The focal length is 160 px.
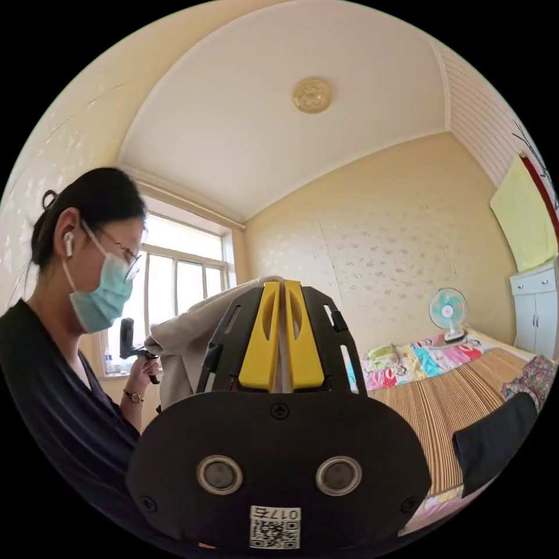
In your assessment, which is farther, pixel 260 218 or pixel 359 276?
pixel 260 218

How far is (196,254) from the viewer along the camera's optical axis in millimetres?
2367

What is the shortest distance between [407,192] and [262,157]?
1.98 m

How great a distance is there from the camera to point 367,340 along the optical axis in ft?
5.72

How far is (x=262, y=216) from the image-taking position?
2.75 m

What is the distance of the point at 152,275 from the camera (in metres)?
1.73

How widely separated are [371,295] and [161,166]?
3248mm

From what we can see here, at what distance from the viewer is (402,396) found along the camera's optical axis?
731mm

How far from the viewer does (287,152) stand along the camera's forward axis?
1.78 meters

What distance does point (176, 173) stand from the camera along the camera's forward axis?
1712 millimetres

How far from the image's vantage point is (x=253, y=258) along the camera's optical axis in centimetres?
278.7

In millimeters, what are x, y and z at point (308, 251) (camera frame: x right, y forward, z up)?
(399, 2256, 485)

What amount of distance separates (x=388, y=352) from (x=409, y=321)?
18.76 inches

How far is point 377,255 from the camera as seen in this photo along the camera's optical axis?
5.797 feet

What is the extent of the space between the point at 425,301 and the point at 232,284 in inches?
104.93

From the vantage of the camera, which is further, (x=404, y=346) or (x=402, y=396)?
(x=404, y=346)

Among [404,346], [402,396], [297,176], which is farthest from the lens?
[297,176]

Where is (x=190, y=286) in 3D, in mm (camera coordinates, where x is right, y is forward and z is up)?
(-1298, 2148, -8)

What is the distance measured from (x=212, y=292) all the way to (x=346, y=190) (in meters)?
2.49

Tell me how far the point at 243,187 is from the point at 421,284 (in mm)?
2795

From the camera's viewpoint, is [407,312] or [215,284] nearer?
[407,312]

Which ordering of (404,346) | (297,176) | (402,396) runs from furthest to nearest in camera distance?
(297,176)
(404,346)
(402,396)

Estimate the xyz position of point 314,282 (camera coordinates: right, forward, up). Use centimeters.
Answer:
(45.9, 217.3, 4.8)
